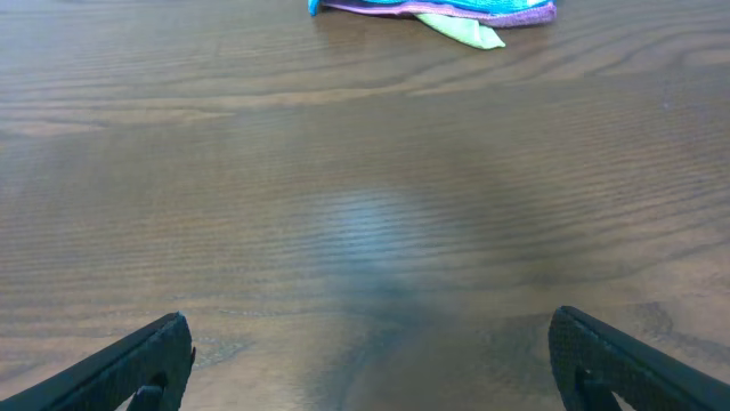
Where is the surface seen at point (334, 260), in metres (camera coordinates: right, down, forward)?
(-0.016, 0.033, 0.216)

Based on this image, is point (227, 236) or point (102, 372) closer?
point (102, 372)

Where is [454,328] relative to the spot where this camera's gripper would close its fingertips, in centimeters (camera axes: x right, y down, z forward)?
(4.8, 2.9, 9.5)

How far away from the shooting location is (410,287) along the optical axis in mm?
204

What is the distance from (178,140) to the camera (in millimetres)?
282

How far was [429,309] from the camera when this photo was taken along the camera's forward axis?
0.20 m

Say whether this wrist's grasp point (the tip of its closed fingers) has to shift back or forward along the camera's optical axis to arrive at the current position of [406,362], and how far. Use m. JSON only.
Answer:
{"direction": "forward", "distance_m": 0.087}

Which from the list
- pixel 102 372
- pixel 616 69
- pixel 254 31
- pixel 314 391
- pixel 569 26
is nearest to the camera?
pixel 102 372

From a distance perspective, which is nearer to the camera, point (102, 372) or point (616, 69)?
point (102, 372)

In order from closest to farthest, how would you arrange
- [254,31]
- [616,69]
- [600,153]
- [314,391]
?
[314,391] → [600,153] → [616,69] → [254,31]

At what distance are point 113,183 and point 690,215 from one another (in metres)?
0.37

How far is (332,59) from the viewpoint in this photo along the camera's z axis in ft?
1.06

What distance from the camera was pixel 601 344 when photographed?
0.07 metres

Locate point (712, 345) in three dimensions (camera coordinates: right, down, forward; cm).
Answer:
(16.6, 6.7, 17.4)

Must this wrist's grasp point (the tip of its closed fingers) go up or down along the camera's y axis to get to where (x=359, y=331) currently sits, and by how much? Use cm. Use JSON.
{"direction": "down", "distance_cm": 3.1}

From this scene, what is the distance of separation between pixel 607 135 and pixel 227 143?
27.1cm

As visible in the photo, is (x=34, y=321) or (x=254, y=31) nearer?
(x=34, y=321)

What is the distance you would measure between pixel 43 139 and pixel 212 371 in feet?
0.82

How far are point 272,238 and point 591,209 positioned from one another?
0.19 meters

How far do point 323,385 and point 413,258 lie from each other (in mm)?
82

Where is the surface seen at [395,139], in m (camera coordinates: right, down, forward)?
(0.024, -0.046, 0.266)

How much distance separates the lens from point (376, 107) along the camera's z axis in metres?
0.29

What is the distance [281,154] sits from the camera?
0.27 meters

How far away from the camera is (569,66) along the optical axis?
295mm

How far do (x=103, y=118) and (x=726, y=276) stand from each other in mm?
434

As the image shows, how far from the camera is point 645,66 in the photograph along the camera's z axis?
288 mm

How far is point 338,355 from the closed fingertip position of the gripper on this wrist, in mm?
101
